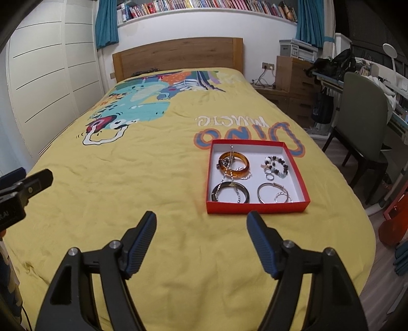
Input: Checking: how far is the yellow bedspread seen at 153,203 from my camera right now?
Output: Roughly 30.1 centimeters
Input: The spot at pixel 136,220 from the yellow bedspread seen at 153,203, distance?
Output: Roughly 5.0 centimeters
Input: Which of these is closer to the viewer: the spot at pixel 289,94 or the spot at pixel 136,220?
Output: The spot at pixel 136,220
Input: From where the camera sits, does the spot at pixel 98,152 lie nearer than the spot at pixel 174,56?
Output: Yes
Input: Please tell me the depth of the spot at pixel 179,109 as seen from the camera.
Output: Roughly 68.5 centimeters
